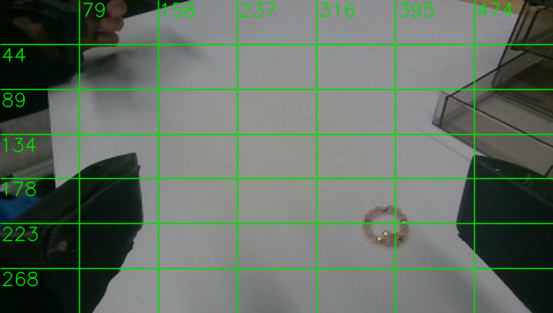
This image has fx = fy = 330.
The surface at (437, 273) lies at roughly 17.4 centimeters from the camera.
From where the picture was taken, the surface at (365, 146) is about 24.7 centimeters away.
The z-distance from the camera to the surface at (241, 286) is 17.7 centimeters.
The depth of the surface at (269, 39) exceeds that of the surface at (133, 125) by 10.2 centimeters.
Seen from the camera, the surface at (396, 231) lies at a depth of 19.3 centimeters.
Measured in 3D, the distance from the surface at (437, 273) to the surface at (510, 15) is 35.8 centimeters.
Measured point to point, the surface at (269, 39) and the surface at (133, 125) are 19.7 centimeters apart.
